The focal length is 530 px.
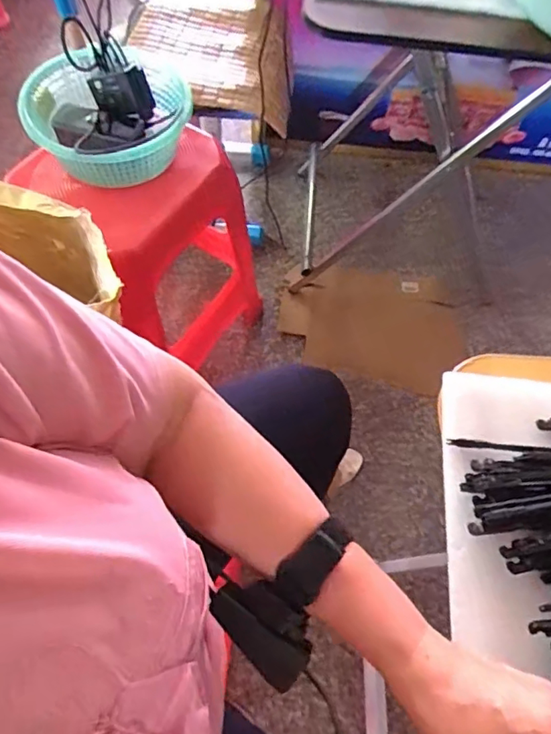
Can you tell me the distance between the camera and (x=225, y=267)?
1334 mm

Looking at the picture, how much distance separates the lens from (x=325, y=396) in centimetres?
70.7

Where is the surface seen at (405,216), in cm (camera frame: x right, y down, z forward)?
(33.0, -38.1, 133.9)

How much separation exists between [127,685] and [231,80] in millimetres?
1129

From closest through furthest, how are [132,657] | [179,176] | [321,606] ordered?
1. [132,657]
2. [321,606]
3. [179,176]

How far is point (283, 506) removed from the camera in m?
0.339

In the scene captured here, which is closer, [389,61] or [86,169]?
[86,169]

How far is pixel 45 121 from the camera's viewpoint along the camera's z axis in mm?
801

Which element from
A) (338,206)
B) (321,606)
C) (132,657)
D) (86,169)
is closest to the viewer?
(132,657)

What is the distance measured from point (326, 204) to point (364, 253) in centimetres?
18.2

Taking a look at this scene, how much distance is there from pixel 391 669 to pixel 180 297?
3.584 ft

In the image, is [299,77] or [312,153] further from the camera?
[312,153]

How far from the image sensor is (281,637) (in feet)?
1.067

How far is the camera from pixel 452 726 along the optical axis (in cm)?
27.5

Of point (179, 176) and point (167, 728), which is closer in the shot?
point (167, 728)

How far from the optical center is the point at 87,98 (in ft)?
2.790

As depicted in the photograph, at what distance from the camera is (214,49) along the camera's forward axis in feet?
3.612

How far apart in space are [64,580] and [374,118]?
4.690ft

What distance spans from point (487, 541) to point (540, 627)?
0.188 ft

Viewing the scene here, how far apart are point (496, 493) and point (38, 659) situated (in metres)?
0.294

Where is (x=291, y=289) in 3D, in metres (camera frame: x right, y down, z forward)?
(0.039, -0.190, 1.298)

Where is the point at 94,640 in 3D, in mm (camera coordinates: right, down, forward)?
(-69, 104, 201)

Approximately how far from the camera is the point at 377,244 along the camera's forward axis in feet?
4.435
